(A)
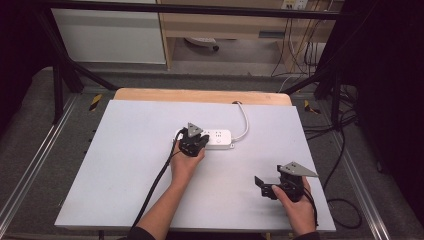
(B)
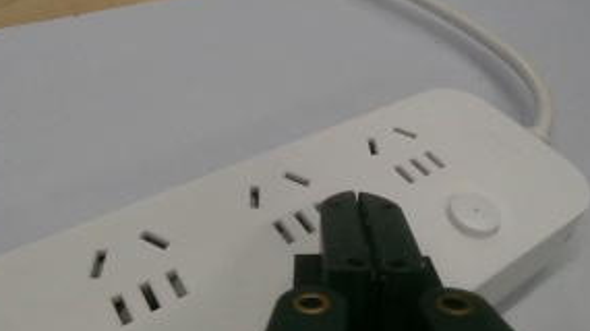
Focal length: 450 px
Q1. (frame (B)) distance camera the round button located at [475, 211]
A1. around 12.4 cm

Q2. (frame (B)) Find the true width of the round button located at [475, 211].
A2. around 1.4 cm

